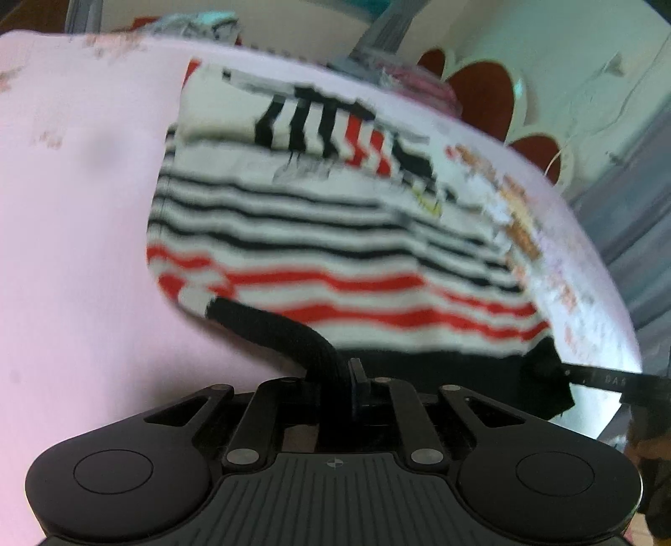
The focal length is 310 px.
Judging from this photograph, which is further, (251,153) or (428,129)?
(428,129)

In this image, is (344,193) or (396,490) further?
(344,193)

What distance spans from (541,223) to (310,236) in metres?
0.648

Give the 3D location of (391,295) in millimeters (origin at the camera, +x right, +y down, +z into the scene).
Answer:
(46, 3, 262)

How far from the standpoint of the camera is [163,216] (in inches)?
8.07

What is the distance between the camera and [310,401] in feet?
0.325

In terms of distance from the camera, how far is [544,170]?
1.068 m

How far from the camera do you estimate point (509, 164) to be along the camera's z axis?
776 mm

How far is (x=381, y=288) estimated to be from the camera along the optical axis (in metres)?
0.264

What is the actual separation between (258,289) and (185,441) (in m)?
0.154

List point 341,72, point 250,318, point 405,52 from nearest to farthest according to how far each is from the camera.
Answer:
point 250,318, point 341,72, point 405,52

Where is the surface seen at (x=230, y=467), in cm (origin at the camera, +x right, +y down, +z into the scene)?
(-2.3, 3.8, 5.7)

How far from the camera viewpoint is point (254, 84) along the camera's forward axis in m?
0.397

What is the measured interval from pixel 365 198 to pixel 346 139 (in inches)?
3.66

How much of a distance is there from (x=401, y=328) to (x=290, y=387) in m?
0.160

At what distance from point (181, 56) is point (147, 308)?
495 millimetres

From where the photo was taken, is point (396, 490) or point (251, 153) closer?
point (396, 490)

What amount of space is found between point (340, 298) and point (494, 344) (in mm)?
175

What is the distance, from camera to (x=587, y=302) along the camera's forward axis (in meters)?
0.528

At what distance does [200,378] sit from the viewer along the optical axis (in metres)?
0.160

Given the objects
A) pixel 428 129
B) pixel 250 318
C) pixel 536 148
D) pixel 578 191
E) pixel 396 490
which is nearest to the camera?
pixel 396 490

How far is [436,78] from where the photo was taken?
124.6 centimetres

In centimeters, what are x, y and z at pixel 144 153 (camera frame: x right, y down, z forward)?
(-18.0, -12.9, 23.3)
